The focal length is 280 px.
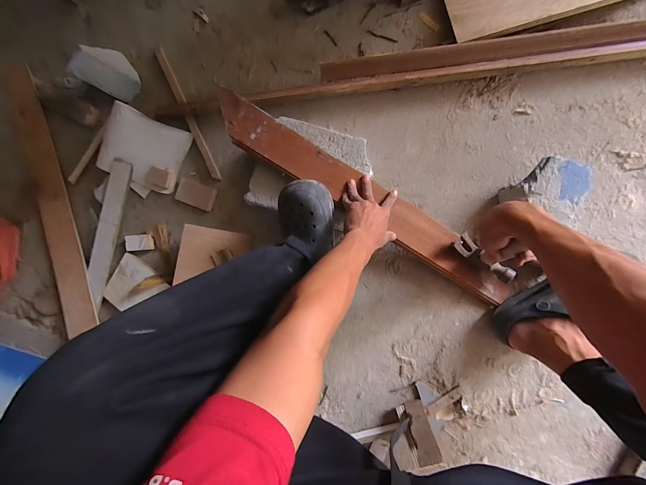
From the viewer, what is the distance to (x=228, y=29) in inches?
27.51

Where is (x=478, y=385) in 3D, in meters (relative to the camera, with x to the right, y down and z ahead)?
(0.348, 0.320, 0.614)

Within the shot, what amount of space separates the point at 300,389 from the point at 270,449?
0.151 feet

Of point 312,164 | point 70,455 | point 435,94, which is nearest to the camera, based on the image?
point 70,455

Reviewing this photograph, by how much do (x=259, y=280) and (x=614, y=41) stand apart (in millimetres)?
825

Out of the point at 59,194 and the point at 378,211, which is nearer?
the point at 378,211

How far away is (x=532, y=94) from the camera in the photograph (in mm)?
596

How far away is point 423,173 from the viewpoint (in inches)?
24.89

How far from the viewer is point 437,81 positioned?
599mm

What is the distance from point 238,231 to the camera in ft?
2.274

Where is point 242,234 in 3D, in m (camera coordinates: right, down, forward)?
(-0.201, -0.020, 0.695)

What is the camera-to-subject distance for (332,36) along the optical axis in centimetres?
66.1

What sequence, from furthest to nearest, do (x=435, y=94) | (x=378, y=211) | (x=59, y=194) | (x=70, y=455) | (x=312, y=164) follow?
(x=59, y=194)
(x=435, y=94)
(x=312, y=164)
(x=378, y=211)
(x=70, y=455)

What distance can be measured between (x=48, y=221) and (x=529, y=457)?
132.9 centimetres

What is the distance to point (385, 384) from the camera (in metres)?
0.641

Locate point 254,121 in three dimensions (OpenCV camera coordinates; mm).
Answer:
(-137, -245, 557)

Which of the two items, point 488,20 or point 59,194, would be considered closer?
point 488,20

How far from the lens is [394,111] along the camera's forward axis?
0.642 metres

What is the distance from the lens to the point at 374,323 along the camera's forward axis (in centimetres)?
64.8

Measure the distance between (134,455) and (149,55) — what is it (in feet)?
2.942

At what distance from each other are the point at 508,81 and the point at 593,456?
824 millimetres

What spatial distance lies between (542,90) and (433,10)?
29.8cm

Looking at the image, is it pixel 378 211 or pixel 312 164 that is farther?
pixel 312 164
